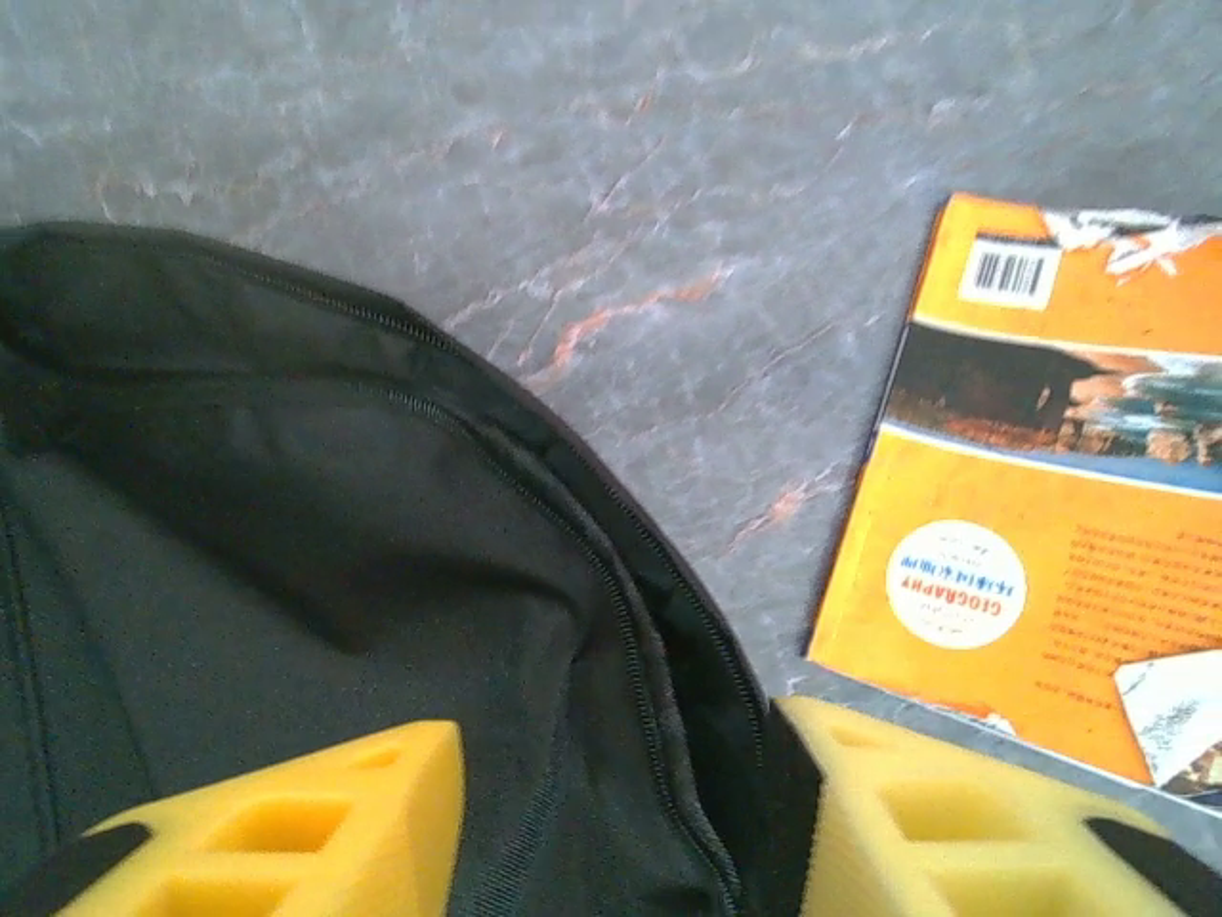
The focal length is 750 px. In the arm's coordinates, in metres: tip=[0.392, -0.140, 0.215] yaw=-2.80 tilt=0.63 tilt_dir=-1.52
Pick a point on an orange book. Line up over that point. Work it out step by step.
Orange book: pixel (1032, 554)
Going straight down, the gripper lands at: (510, 630)
Error right in the image ≈ 0.197 m
Error up in the image ≈ 0.026 m
Image right, in the arm's axes = (cos(yaw), sin(yaw)) = (cos(-2.80), sin(-2.80)) = (-0.942, -0.335)
Image up, in the arm's axes = (-sin(yaw), cos(yaw)) = (0.335, -0.942)
Move = error right * image right + error up * image up = 0.197 * (-0.942, -0.335) + 0.026 * (0.335, -0.942) = (-0.177, -0.090) m
Goal = tip + move = (0.392, -0.140) + (-0.177, -0.090) = (0.215, -0.230) m
Distance to move = sqrt((-0.177)^2 + (-0.090)^2) = 0.199 m
Already lined up (within 0.02 m)? 0.199 >= 0.02, so no
